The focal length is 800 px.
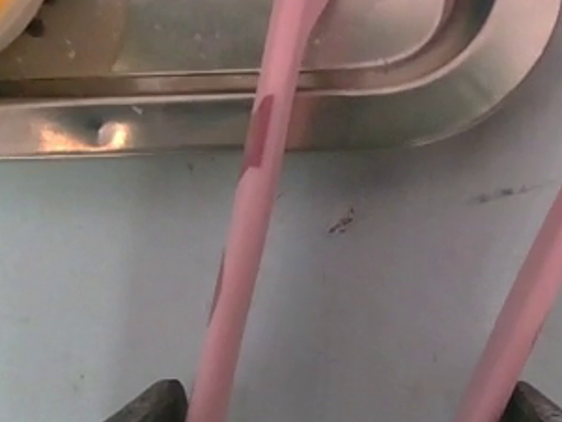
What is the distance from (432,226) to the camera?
6.18 inches

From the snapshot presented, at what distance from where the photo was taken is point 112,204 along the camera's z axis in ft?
0.531

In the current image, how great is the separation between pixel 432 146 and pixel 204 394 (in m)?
0.066

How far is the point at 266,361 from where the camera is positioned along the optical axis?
15.3cm

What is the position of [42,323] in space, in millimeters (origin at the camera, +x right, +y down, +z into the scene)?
(-46, 22, 158)

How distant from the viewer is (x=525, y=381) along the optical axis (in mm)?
150

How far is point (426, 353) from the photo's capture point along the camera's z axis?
0.152m

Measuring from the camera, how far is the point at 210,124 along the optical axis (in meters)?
0.152

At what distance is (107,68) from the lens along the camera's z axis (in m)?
0.167

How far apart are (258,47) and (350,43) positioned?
0.060 ft

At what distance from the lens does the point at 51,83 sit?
16.6 centimetres

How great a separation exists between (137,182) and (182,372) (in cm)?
3.8

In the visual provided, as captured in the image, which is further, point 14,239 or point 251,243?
point 14,239

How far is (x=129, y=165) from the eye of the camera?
16.4cm

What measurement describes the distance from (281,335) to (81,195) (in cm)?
4.8

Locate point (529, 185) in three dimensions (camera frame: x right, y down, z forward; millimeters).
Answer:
(50, -5, 158)

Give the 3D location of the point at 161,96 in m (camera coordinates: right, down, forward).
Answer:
(-0.023, -0.022, 0.164)

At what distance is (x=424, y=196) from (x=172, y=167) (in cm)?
5.0

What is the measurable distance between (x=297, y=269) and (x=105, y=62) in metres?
0.056
